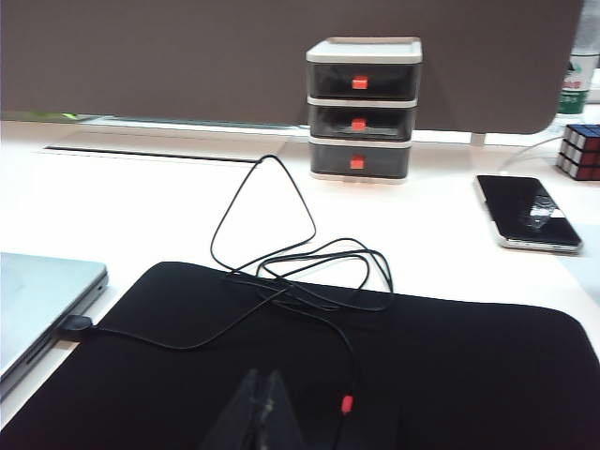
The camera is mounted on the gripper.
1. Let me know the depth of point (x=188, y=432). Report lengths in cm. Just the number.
24.3
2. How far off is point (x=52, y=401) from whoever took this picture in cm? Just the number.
26.1
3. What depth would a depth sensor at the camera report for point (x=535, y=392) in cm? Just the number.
26.4
